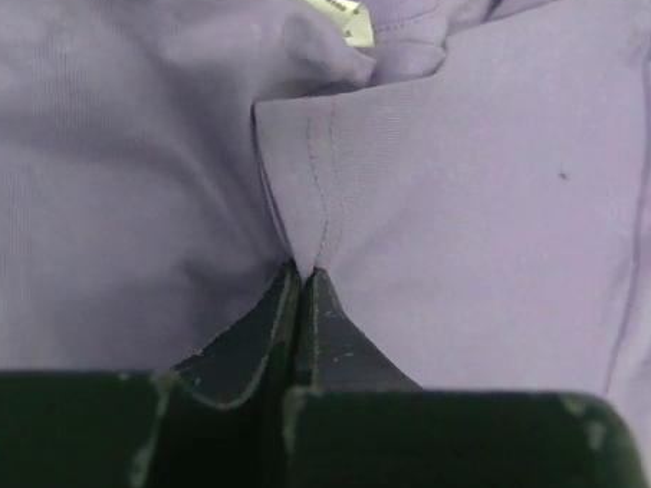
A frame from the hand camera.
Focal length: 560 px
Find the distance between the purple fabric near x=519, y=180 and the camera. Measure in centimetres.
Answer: 20.8 cm.
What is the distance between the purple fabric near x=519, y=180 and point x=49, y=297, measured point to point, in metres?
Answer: 0.161 m.
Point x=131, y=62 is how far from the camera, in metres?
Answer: 0.134 m.
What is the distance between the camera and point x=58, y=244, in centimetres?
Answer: 13.2 cm.
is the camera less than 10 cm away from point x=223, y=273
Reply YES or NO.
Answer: NO.
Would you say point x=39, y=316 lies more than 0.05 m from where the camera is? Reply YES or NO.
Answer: YES.
